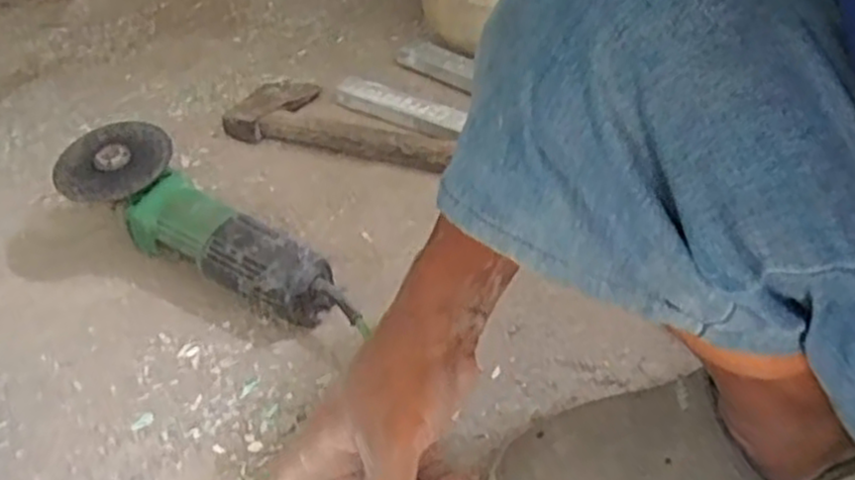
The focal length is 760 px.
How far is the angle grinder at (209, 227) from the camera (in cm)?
64.4
